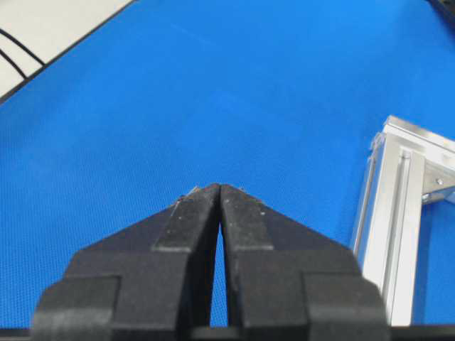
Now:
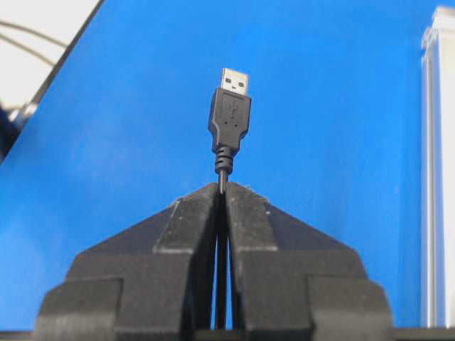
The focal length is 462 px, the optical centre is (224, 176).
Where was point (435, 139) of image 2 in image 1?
[365, 229]
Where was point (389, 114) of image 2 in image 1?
[329, 198]
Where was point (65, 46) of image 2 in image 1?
[41, 63]
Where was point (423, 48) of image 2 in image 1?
[371, 149]
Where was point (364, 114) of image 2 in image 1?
[306, 193]
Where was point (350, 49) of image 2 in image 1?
[306, 134]
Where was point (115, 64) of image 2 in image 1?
[85, 90]
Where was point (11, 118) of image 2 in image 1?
out of view
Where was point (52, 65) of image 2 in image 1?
[24, 75]
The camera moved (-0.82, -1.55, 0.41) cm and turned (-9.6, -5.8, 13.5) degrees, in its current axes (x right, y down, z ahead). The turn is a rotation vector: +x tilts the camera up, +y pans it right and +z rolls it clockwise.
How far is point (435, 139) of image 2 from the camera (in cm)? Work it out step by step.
Same point in image 1: (365, 229)
Lens distortion: small
Corrected for the turn = (365, 229) rotated by (9.6, 5.8, -13.5) degrees = (417, 111)
Shift in y = 111 - 139 = -28 px
Pixels from centre = 111 - 176 = -65 px
Depth = (focal length × move down - pixels from centre × move ahead) / shift = (462 × (-1.55) - (-65) × 0.41) / (-28) = (-716.1 - (-26.65)) / (-28) = -689.45 / (-28) = 24.6 cm
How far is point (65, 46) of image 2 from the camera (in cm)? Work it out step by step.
Same point in image 1: (41, 63)
Lens distortion: small
Corrected for the turn = (41, 63) rotated by (9.6, 5.8, -13.5) degrees = (55, 26)
Shift in y = 26 - 46 = -20 px
Pixels from centre = 26 - 176 = -150 px
Depth = (focal length × move down - pixels from centre × move ahead) / shift = (462 × (-1.55) - (-150) × 0.41) / (-20) = (-716.1 - (-61.5)) / (-20) = -654.6 / (-20) = 32.7 cm
